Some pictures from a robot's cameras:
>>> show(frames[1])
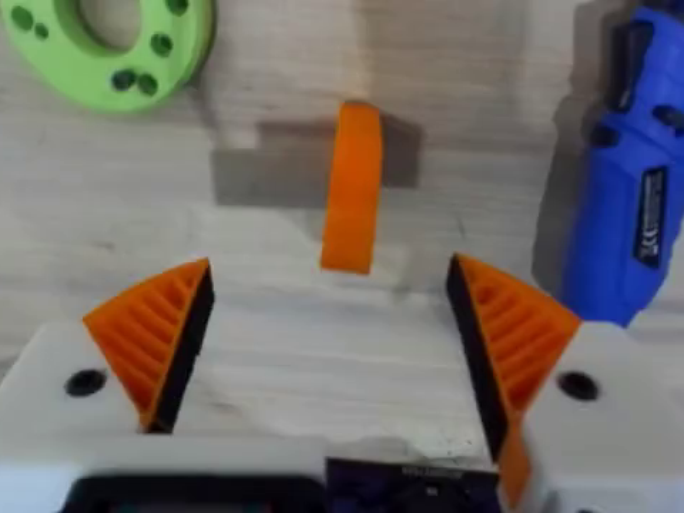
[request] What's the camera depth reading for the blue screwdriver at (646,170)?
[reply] The depth is 22.5 centimeters.
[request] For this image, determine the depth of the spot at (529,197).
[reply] That's 27.7 centimeters.
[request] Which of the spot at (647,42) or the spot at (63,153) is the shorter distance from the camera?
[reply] The spot at (647,42) is closer.
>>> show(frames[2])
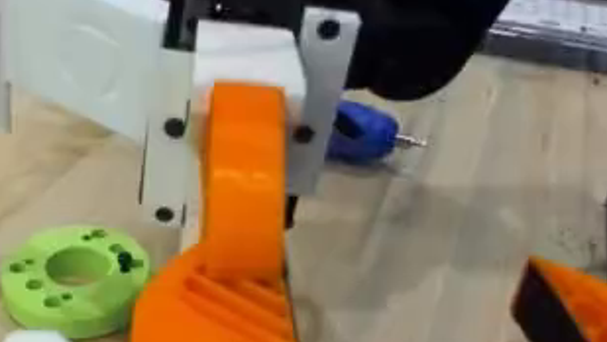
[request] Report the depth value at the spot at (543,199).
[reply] 58.8 centimeters or so.
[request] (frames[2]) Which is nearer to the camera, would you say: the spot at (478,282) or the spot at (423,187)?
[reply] The closer one is the spot at (478,282).
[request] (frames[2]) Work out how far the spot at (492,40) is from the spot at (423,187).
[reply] I get 32.2 centimeters.
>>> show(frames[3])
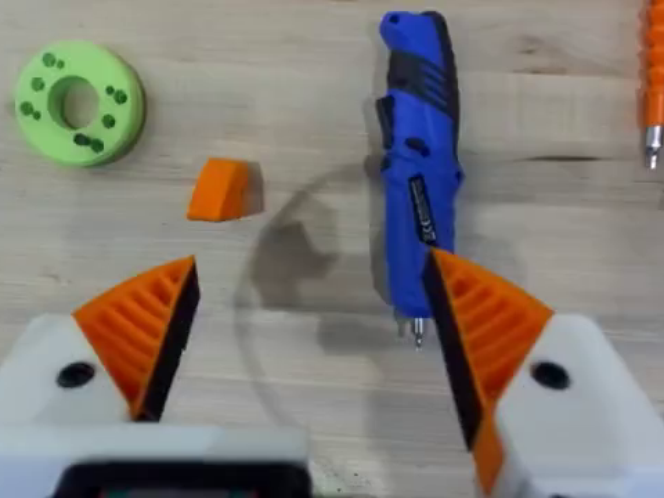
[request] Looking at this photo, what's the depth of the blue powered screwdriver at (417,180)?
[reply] The depth is 32.9 centimeters.
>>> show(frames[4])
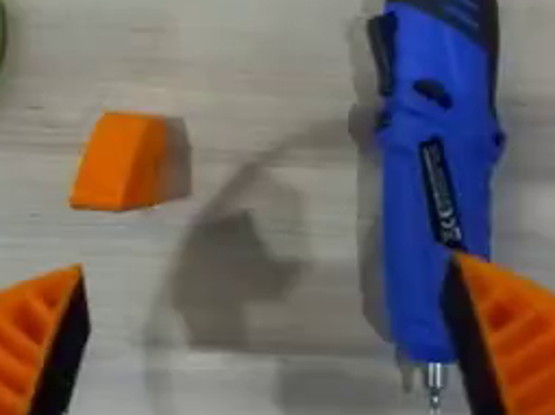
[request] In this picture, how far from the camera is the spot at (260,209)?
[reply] It's about 37.4 centimeters away.
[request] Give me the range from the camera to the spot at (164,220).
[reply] Looks like 37.5 centimeters.
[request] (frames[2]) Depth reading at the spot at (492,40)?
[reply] Close to 84.0 centimeters.
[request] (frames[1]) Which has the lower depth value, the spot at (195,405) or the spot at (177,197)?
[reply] The spot at (177,197) is closer.
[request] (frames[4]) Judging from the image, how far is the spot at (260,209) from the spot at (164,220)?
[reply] approx 4.6 centimeters
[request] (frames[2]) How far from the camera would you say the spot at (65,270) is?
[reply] Its depth is about 41.5 centimeters.
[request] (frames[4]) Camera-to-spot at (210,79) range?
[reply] 37.3 centimeters or so.
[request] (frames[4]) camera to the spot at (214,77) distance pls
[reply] About 37.3 centimeters.
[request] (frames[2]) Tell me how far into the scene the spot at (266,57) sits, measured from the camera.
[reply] Around 22.2 centimeters.
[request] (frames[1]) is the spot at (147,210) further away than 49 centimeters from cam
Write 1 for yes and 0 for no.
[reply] 0
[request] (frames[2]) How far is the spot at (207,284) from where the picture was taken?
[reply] Around 17.7 centimeters.
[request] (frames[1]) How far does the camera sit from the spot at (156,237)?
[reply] 29.4 centimeters.
